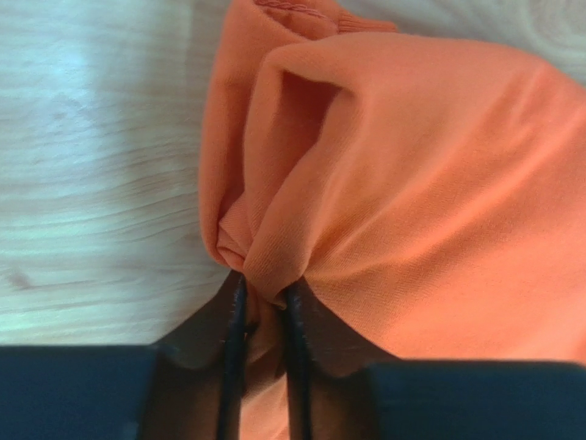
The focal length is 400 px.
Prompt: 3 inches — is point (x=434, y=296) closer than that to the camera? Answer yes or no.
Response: no

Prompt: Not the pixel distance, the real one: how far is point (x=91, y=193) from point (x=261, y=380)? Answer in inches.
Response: roughly 3.0 inches

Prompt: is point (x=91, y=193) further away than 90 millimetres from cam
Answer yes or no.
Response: yes

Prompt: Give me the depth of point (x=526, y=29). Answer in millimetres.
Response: roughly 133 millimetres

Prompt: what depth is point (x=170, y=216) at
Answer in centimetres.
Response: roughly 13.0 centimetres

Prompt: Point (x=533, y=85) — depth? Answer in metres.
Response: roughly 0.136 metres

